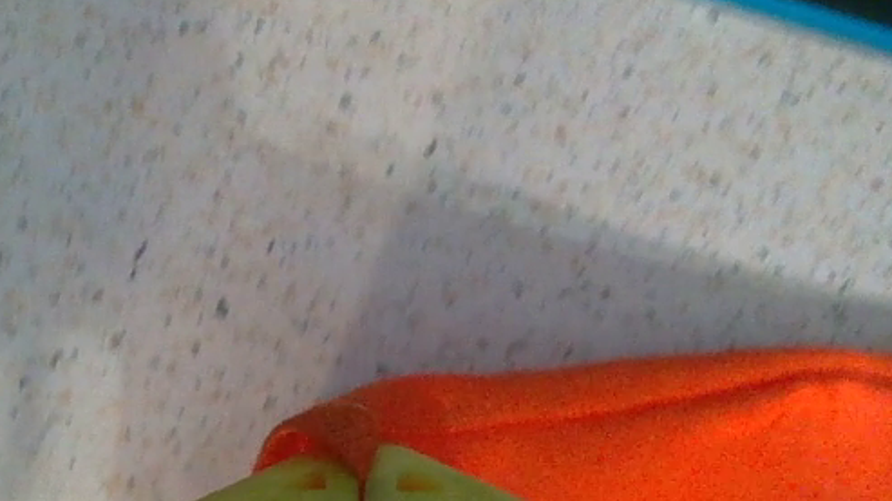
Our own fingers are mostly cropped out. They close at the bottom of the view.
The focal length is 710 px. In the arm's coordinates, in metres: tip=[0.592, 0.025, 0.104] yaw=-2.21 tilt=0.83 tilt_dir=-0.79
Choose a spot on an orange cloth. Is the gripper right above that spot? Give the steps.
Orange cloth: pixel (762, 474)
Where the gripper would land: (305, 484)
Gap right in the image ≈ 0.125 m
Gap up in the image ≈ 0.002 m
Image right, in the arm's axes = (cos(yaw), sin(yaw)) = (cos(-2.21), sin(-2.21)) = (-0.597, -0.803)
Image up, in the arm's axes = (-sin(yaw), cos(yaw)) = (0.803, -0.597)
Move = gap right * image right + gap up * image up = 0.125 * (-0.597, -0.803) + 0.002 * (0.803, -0.597) = (-0.073, -0.102) m
Goal = tip + move = (0.592, 0.025) + (-0.073, -0.102) = (0.519, -0.077) m
Length of the move = sqrt((-0.073)^2 + (-0.102)^2) = 0.125 m
Lined up (within 0.02 m)? 0.125 >= 0.02, so no
